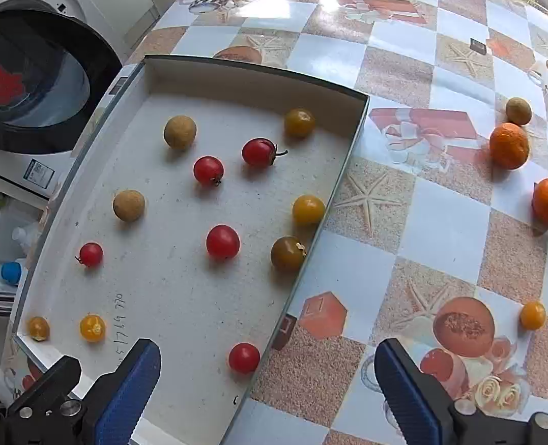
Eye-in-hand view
### Please report the distance between the lens and the small red tomato located at (244,357). Use mm.
184 millimetres

### Please report the distance between the lens and pixel (252,20). Use mm.
291 millimetres

### Please report the distance between the lens and pixel (269,319). Use mm.
200 millimetres

### Please report the distance between the lens and pixel (498,210). Use mm.
199 millimetres

### Please report the distance between the lens and pixel (288,27). Use mm.
280 millimetres

### Please report the distance between the lens and pixel (197,39). Use mm.
295 millimetres

### Between pixel (278,425) and the small red tomato located at (244,357), what's the distance? Use mm.
57 millimetres

